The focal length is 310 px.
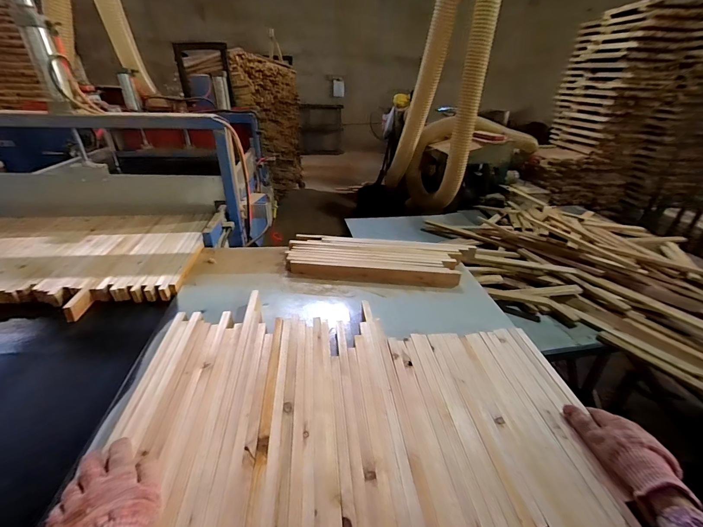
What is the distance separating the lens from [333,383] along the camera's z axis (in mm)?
560

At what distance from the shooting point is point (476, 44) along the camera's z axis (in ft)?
5.499

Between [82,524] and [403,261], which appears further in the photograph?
[403,261]

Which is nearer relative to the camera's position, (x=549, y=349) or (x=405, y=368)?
(x=405, y=368)

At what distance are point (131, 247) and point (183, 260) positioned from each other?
8.31 inches

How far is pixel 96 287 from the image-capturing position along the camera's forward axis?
80.7 cm

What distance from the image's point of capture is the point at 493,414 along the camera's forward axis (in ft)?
1.711

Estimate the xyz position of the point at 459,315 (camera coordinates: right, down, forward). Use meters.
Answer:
(0.306, 0.147, 0.886)

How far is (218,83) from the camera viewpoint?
1.928 m

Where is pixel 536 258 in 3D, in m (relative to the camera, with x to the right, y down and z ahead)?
(0.907, -0.024, 1.536)

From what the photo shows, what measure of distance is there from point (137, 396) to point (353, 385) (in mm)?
362

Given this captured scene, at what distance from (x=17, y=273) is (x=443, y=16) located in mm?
2080

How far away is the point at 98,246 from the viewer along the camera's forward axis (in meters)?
0.999

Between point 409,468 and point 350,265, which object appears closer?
point 409,468

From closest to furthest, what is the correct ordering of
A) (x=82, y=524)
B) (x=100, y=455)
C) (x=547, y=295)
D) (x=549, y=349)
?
(x=82, y=524) < (x=100, y=455) < (x=549, y=349) < (x=547, y=295)

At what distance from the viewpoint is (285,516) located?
39.0 cm

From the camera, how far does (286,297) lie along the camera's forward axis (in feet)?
2.731

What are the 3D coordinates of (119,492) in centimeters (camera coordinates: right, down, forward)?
(-27.5, 27.1, 37.1)

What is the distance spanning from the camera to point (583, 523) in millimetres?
398

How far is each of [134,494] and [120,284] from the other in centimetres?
60.6

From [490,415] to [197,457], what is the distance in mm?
455

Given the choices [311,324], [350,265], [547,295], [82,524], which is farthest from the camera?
[547,295]

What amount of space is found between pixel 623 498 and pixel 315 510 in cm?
41.6
